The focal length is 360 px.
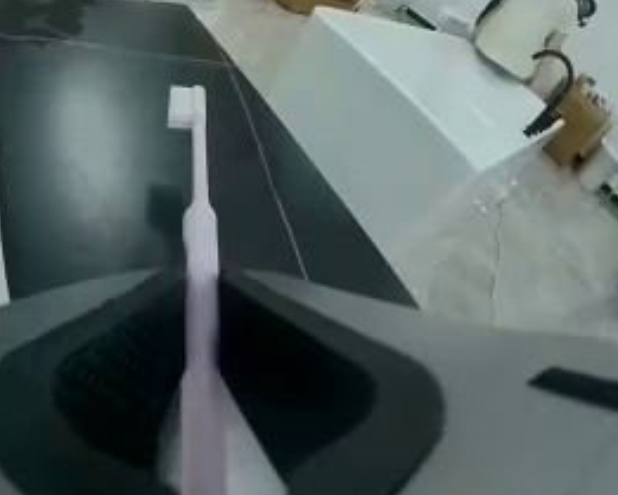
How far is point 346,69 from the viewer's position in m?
1.00

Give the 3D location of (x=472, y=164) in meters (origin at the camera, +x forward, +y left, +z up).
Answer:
(0.858, -0.395, 0.173)

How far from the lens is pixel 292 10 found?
2.34 meters

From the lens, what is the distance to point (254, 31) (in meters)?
1.90

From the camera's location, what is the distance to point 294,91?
1149 mm

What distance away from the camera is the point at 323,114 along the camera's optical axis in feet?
3.63

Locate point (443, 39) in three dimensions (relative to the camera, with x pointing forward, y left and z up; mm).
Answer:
(1673, -767, 1004)

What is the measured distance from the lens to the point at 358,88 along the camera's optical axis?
998 millimetres

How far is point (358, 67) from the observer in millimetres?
976

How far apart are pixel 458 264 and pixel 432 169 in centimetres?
86.2

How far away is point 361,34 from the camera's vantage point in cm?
112.2

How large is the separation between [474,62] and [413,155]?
4.131 feet

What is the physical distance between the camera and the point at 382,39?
1.21m

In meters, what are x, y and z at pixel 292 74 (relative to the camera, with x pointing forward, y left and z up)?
(1.133, 0.035, 0.578)

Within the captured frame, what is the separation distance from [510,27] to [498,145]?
1.15 m
